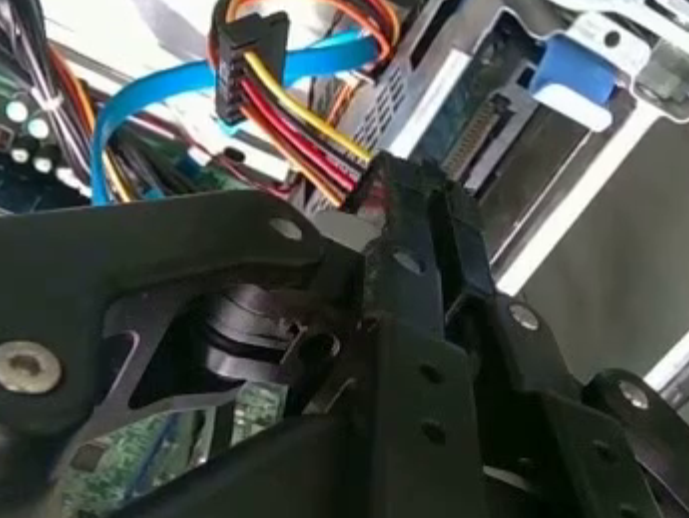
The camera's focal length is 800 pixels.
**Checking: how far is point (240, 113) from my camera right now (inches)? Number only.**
6.3

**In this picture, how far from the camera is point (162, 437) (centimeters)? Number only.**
38.9

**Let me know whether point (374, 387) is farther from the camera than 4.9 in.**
No.

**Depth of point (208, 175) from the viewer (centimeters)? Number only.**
27.8

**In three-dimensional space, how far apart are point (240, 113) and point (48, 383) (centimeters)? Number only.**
9.9

